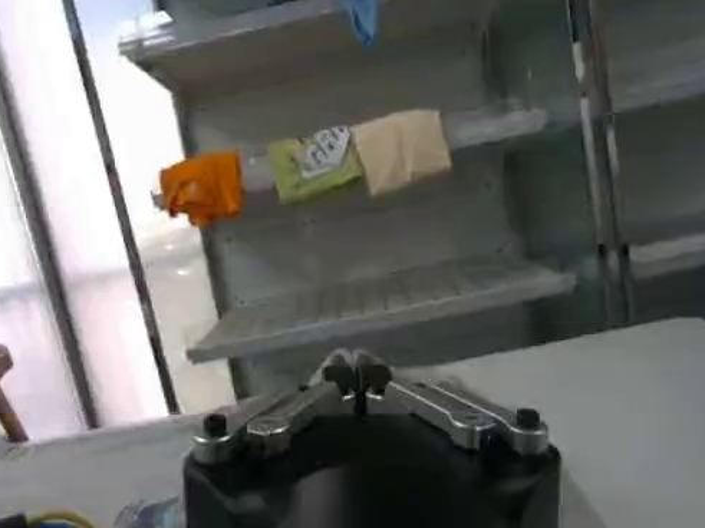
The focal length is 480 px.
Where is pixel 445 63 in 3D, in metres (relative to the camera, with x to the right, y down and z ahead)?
(0.272, -0.584, 1.400)

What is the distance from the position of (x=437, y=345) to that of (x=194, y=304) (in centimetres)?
86.7

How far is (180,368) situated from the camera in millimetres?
1648

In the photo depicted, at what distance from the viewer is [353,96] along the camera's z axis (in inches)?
55.83

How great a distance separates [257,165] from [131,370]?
3.617 ft

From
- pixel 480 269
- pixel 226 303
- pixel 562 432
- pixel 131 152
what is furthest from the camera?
pixel 131 152

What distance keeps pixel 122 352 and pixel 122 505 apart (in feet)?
5.076

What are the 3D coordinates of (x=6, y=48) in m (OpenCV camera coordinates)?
(-1.212, -0.756, 1.642)

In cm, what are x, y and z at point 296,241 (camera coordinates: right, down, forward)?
(-17.0, -6.7, 144.7)

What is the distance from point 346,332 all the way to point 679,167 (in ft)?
3.570

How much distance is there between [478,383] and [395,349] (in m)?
0.977

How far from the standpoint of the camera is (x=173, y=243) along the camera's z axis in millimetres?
1677

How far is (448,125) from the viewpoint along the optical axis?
1.059 metres

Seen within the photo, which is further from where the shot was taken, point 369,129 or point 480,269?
point 480,269

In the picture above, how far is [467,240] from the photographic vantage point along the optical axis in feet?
4.704

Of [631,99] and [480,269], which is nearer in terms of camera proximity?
[631,99]

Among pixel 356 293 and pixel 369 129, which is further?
pixel 356 293

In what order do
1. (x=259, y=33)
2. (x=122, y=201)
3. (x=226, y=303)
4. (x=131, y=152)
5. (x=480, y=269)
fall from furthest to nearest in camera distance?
(x=131, y=152), (x=226, y=303), (x=480, y=269), (x=259, y=33), (x=122, y=201)

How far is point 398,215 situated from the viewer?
1.429 metres

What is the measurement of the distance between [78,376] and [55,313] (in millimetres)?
254

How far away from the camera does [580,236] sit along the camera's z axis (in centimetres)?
103.3

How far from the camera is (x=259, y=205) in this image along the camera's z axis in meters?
1.430

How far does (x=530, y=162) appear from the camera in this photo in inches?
49.47
